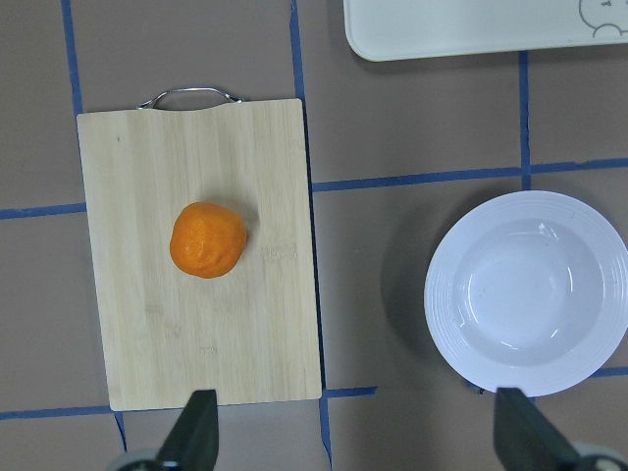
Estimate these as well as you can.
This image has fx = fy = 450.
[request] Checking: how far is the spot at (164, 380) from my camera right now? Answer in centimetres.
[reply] 50.8 cm
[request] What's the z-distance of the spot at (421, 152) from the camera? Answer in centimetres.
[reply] 49.8 cm
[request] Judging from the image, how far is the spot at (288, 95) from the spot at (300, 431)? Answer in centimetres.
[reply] 38.1 cm
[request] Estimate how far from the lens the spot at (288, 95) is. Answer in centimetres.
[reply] 49.0 cm
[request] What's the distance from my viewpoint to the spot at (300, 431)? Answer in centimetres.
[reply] 53.0 cm
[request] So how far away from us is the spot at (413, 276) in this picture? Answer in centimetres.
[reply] 51.3 cm
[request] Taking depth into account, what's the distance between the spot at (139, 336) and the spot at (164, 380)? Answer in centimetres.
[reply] 5.7 cm
